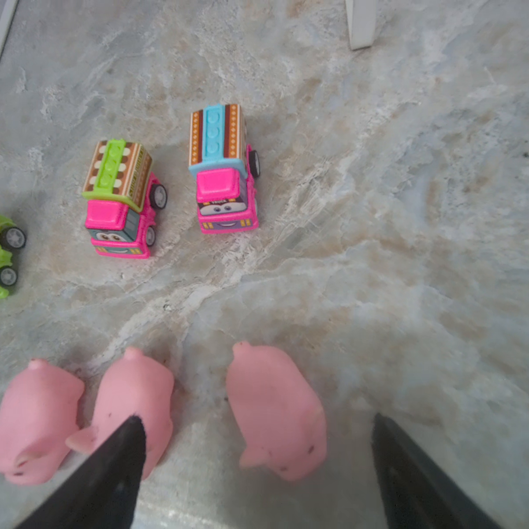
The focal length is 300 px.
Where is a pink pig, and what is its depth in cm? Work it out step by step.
Location: (24, 448)
Opposite edges: (2, 401), (65, 444)
Apparent size = √((65 − 2)² + (444 − 401)²) = 76 px
Actual size ≈ 3.2 cm
Depth = focal length × actual size ÷ apparent size = 300 × 3.2 ÷ 76 = 12.6 cm
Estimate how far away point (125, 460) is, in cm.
8.1
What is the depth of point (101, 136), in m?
0.196
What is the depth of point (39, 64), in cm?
23.2
